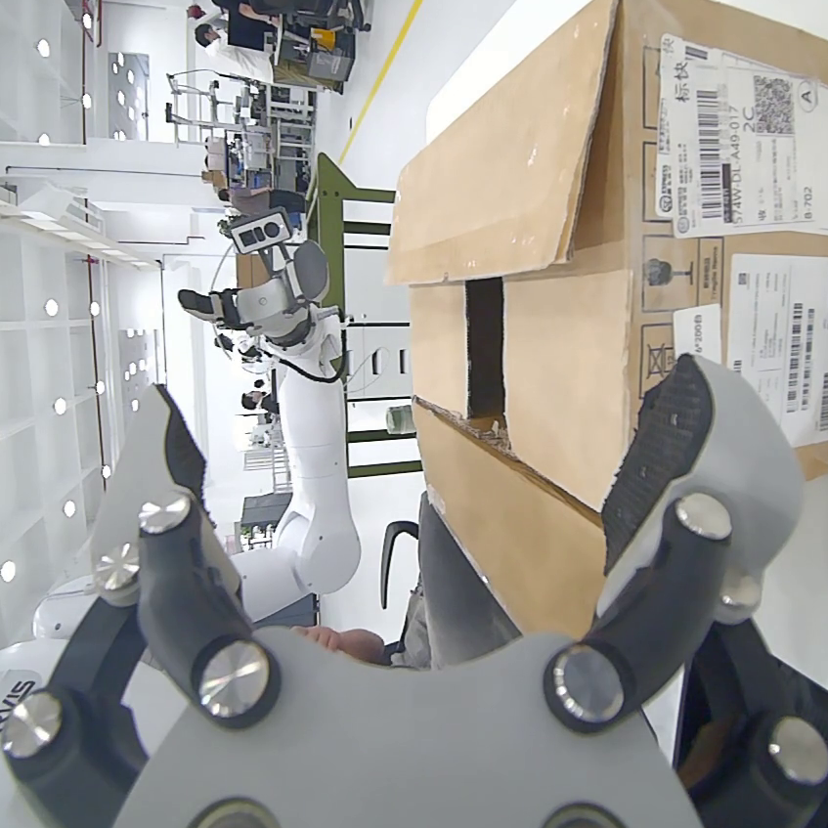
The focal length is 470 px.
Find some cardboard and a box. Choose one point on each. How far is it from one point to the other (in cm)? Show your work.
Cardboard: pixel (539, 191), depth ≈ 22.6 cm
Box: pixel (544, 259), depth ≈ 21.5 cm
Difference across the image ≈ 3.6 cm
Depth difference = 22.6 - 21.5 = 1.1 cm
Distance = √(difference across the image² + depth difference²) = √(3.6² + 1.1²) = 3.8 cm
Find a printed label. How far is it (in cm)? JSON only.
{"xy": [786, 309], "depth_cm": 22.9}
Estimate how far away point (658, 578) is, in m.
0.067
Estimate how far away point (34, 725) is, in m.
0.055
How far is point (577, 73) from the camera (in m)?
0.207
